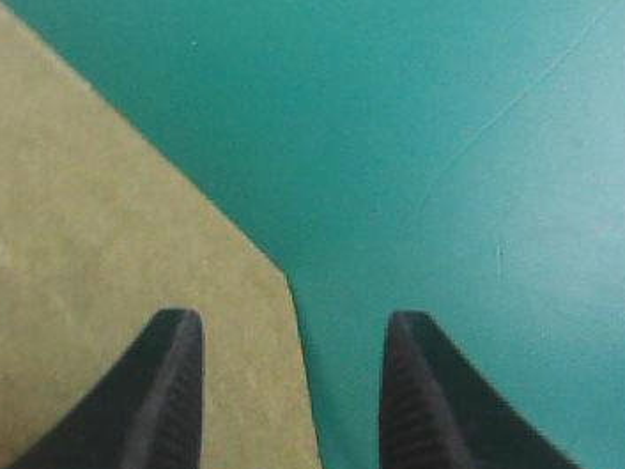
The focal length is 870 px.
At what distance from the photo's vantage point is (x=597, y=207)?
241 mm

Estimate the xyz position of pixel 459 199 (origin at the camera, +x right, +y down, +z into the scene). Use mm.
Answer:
(43, -10, 255)

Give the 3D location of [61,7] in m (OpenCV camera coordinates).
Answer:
(-0.094, -0.085, 0.319)

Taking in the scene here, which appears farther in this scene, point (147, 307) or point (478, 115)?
point (478, 115)

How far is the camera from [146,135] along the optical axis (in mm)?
299

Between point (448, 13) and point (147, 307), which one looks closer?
point (147, 307)

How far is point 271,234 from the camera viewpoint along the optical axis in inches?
10.89

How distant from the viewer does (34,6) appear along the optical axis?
32.4 cm

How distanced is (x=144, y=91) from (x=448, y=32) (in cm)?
10.8

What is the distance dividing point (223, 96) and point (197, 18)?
0.102ft

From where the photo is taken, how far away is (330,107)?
0.273 metres

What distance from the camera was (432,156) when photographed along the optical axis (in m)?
0.259

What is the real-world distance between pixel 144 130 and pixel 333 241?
3.20 inches

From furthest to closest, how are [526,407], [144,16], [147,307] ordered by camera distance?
1. [144,16]
2. [526,407]
3. [147,307]

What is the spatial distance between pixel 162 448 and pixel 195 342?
0.81 inches

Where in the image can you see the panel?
[38, 292]

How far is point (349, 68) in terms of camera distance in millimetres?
272

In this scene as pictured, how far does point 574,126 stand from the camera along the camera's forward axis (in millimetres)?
245
